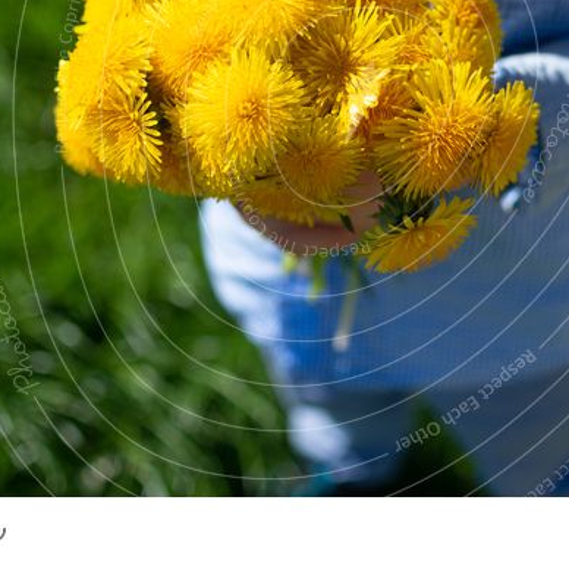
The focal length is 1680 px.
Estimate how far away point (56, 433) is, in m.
0.975
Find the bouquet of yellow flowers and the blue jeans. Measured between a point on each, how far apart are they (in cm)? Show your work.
Bouquet of yellow flowers: at (307, 57), depth ≈ 58.4 cm
Blue jeans: at (481, 424), depth ≈ 81.6 cm
Difference across the image ≈ 18.4 cm
Depth difference = 81.6 - 58.4 = 23.2 cm
Straight-line distance = √(difference across the image² + depth difference²) = √(18.4² + 23.2²) = 29.6 cm
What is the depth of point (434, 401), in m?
0.799
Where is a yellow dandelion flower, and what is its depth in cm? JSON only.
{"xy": [241, 115], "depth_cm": 56.5}
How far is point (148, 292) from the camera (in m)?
1.061
